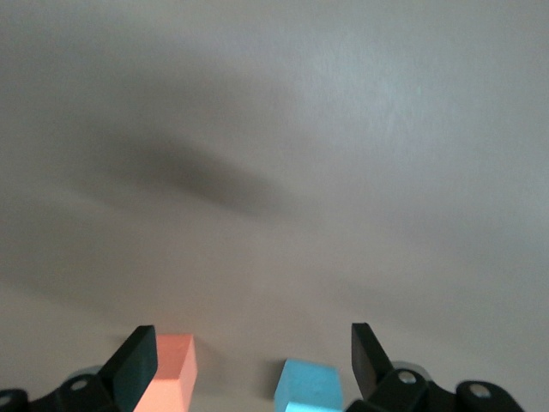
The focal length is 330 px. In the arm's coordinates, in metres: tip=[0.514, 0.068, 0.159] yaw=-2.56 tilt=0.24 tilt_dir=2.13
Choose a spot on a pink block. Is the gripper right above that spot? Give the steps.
Pink block: pixel (168, 394)
Going straight down, the gripper lands at: (264, 212)
Error right in the picture ≈ -0.092 m
Error up in the picture ≈ -0.162 m
Picture right, in the arm's axes = (cos(yaw), sin(yaw)) = (cos(-2.56), sin(-2.56)) = (-0.836, -0.549)
Picture up, in the arm's axes = (-sin(yaw), cos(yaw)) = (0.549, -0.836)
Move = error right · picture right + error up · picture up = -0.092 · (-0.836, -0.549) + (-0.162) · (0.549, -0.836) = (-0.012, 0.186) m
Goal = tip + move = (0.514, 0.068) + (-0.012, 0.186) = (0.502, 0.254) m
Length of the move = √((-0.012)² + 0.186²) = 0.186 m
Lined up (within 0.02 m)? 0.186 ≥ 0.02, so no
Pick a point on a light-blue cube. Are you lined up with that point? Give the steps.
Light-blue cube: pixel (310, 386)
Going straight down, the gripper lands at: (264, 212)
Error right in the picture ≈ 0.046 m
Error up in the picture ≈ -0.188 m
Picture right, in the arm's axes = (cos(yaw), sin(yaw)) = (cos(-2.56), sin(-2.56)) = (-0.836, -0.549)
Picture up, in the arm's axes = (-sin(yaw), cos(yaw)) = (0.549, -0.836)
Move = error right · picture right + error up · picture up = 0.046 · (-0.836, -0.549) + (-0.188) · (0.549, -0.836) = (-0.142, 0.132) m
Goal = tip + move = (0.514, 0.068) + (-0.142, 0.132) = (0.372, 0.200) m
Length of the move = √((-0.142)² + 0.132²) = 0.194 m
Lined up (within 0.02 m)? 0.194 ≥ 0.02, so no
